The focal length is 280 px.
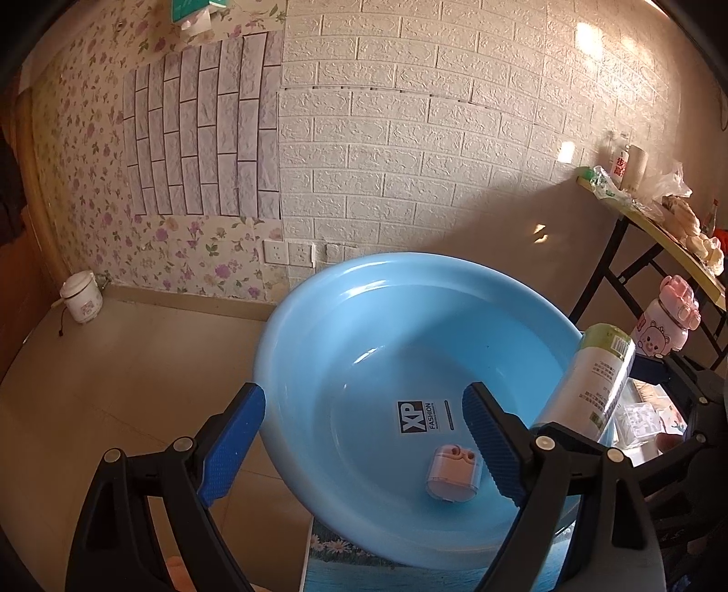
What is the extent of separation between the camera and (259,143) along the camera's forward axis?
2.139 ft

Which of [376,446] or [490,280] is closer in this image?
[376,446]

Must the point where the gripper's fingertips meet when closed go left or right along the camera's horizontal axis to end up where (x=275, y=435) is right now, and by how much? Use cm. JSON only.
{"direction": "left", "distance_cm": 4.0}

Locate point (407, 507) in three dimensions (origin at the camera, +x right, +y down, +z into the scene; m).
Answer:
(0.031, 0.142, 0.162)

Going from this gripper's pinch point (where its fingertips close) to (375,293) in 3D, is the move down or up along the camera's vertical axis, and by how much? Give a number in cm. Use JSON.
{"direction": "up", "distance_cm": 4.9}

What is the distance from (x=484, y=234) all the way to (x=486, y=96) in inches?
16.45

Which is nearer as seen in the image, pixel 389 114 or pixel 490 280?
pixel 490 280

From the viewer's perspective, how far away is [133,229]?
836mm

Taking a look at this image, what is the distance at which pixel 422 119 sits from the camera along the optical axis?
0.587 metres

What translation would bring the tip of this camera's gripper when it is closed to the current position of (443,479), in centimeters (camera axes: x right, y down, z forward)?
(4.9, 7.0, 1.3)

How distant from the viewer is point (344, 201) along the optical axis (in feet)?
2.491

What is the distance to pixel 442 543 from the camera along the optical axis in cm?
8.4

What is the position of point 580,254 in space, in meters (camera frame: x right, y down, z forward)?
(0.769, -0.194, 0.761)

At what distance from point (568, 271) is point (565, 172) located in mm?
368

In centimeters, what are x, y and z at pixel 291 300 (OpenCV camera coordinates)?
(-5.1, -0.6, 19.6)

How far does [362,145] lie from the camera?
649 mm

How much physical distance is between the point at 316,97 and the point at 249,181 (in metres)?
0.320

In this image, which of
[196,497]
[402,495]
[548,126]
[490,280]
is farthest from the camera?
[548,126]

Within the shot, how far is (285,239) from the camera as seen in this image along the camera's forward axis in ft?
2.809

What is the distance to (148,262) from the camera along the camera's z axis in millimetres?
945

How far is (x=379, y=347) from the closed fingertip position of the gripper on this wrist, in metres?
0.145

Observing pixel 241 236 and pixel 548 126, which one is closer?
pixel 548 126

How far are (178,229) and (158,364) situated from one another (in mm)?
543

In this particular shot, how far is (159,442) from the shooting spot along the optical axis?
0.677 metres

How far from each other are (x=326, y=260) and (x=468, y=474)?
0.814 metres

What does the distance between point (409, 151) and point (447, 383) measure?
24.64 inches

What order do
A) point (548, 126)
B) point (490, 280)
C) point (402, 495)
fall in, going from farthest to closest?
point (548, 126) > point (490, 280) > point (402, 495)
